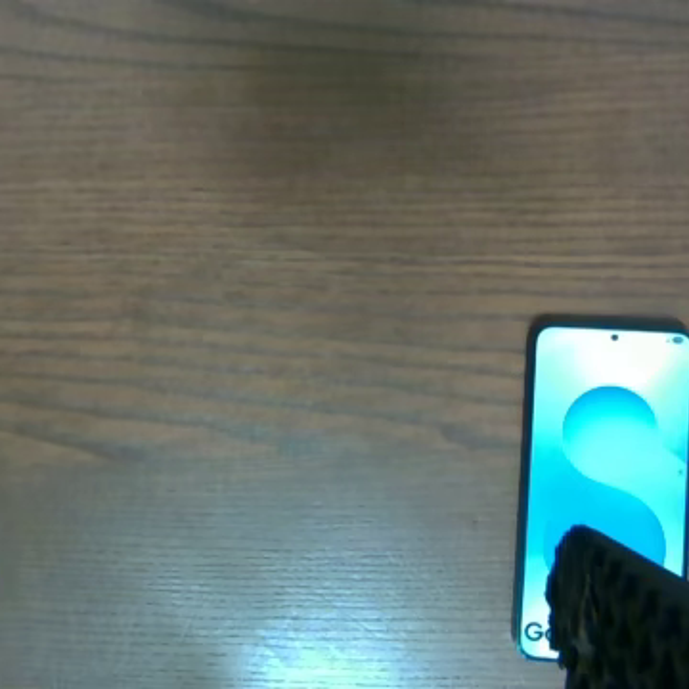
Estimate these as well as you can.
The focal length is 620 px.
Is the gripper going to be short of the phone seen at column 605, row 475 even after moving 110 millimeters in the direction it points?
Yes.
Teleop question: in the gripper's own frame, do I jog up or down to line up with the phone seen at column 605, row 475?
It's down in the gripper's frame.
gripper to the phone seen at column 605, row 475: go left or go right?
Right, that's it.
